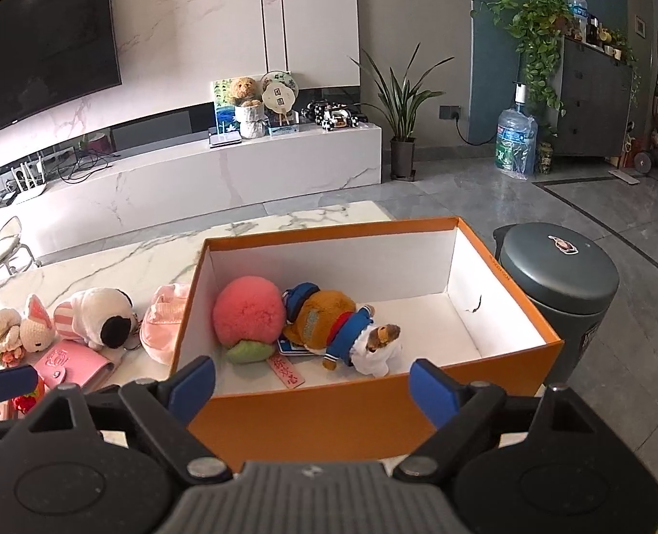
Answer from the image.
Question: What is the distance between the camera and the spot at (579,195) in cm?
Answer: about 181 cm

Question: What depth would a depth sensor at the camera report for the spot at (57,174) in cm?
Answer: about 142 cm

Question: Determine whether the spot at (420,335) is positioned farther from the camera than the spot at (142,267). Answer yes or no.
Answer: no

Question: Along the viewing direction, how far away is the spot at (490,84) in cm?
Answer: about 198 cm

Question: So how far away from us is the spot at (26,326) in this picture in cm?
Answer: about 35 cm

